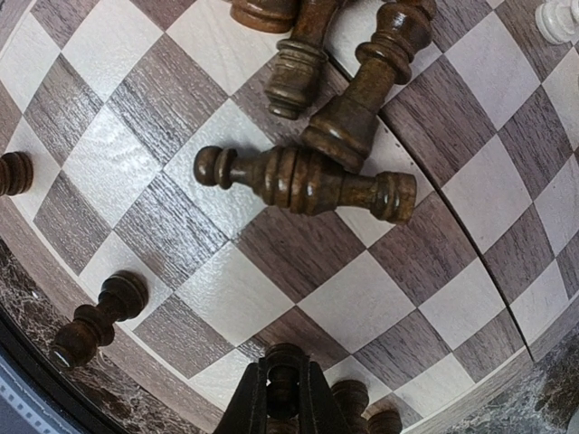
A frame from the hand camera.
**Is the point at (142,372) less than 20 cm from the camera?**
yes

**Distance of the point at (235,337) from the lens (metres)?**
0.105

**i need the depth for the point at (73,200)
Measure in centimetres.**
9.5

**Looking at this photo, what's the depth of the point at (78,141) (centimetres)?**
8.9

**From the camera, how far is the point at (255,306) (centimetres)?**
10.1

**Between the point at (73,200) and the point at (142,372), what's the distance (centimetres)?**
7.7

